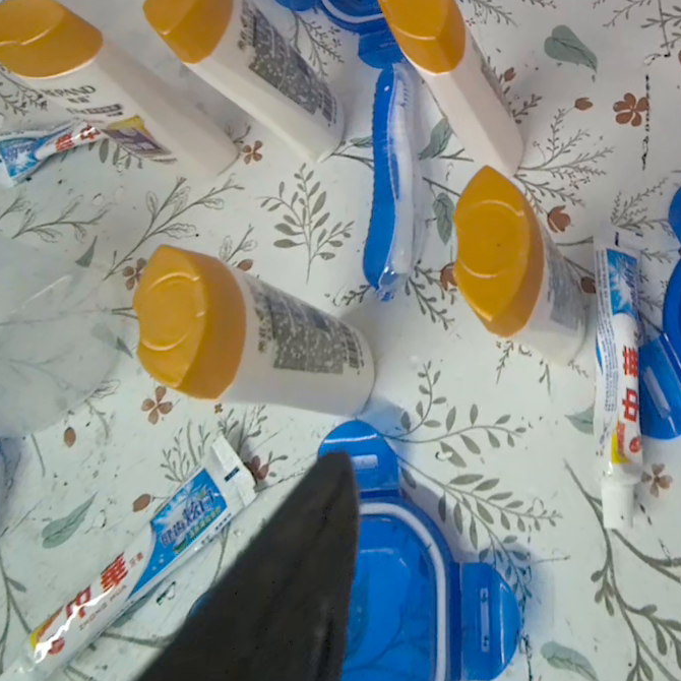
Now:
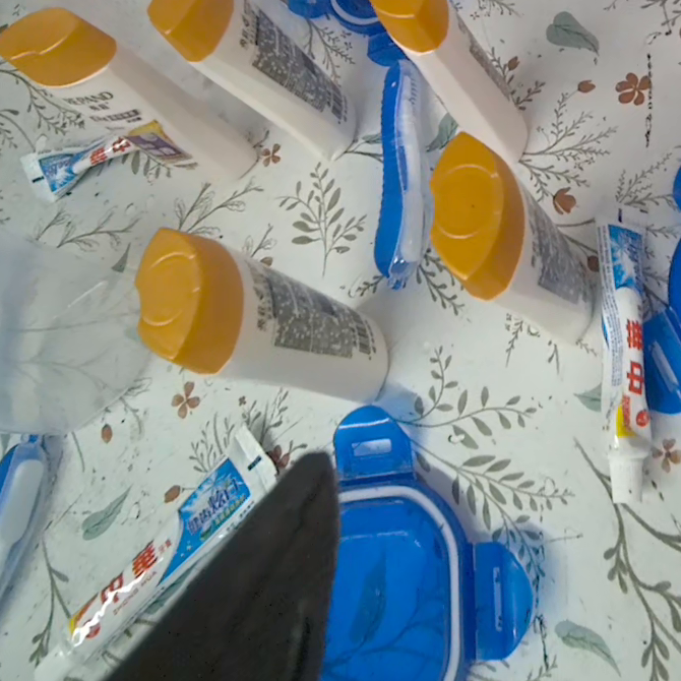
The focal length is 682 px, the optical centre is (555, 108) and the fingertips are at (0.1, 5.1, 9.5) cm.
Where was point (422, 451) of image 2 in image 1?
[408, 468]
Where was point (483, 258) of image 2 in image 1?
[507, 299]
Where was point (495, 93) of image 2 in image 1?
[495, 106]
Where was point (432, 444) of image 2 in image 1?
[419, 461]
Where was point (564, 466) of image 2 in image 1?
[553, 487]
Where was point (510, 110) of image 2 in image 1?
[507, 123]
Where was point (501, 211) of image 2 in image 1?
[527, 252]
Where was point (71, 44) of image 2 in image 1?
[56, 35]
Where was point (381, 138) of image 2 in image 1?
[372, 143]
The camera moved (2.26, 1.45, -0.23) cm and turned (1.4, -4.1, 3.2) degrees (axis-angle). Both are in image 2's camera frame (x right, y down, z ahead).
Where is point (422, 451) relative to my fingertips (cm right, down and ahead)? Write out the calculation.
Match in image 1: (408, 468)
Lens distortion: small
Corrected for the turn = (408, 468) rotated by (-1.4, 4.1, -3.2) degrees = (477, 492)
Parallax in x = 477 − 422 = 55 px
Pixels from centre = 477 − 555 = -78 px
Depth = (focal length × move right − pixels from centre × move ahead) / parallax = (682 × 2.26 − (-78) × (-0.23)) / 55 = (1541.32 − 17.94) / 55 = 1523.38 / 55 = 27.7 cm
Right of the camera ≈ -5.4 cm
Down from the camera ≈ 13.0 cm
From the fingertips = (right, down, depth) − fingertips = (-5.4, 13.0, 27.7) − (0.1, 5.1, 9.5) = (-5.5, 7.9, 18.2) cm
Between the fingers? no
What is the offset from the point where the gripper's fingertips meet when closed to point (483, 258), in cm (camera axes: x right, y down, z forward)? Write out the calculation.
Match in image 1: (507, 299)
Lens distortion: small
Corrected for the turn = (507, 299) rotated by (-1.4, 4.1, -3.2) degrees = (567, 318)
Parallax in x = 567 − 483 = 84 px
Pixels from centre = 567 − 555 = 12 px
Depth = (focal length × move right − pixels from centre × move ahead) / parallax = (682 × 2.26 − 12 × (-0.23)) / 84 = (1541.32 − (-2.76)) / 84 = 1544.08 / 84 = 18.4 cm
Right of the camera ≈ -1.9 cm
Down from the camera ≈ 3.7 cm
From the fingertips = (right, down, depth) − fingertips = (-1.9, 3.7, 18.4) − (0.1, 5.1, 9.5) = (-2.0, -1.4, 8.9) cm
Between the fingers? no
